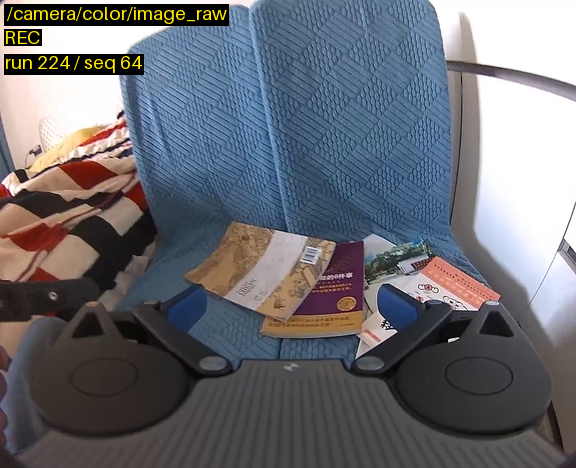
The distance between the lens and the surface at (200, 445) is 1.3 inches.
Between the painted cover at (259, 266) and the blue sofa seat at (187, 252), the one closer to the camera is the painted cover.
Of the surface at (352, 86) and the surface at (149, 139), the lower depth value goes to the surface at (352, 86).
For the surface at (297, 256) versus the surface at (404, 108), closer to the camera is the surface at (404, 108).
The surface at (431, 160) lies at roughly 16.5 inches from the camera.
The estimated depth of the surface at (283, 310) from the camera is 15.7 inches.
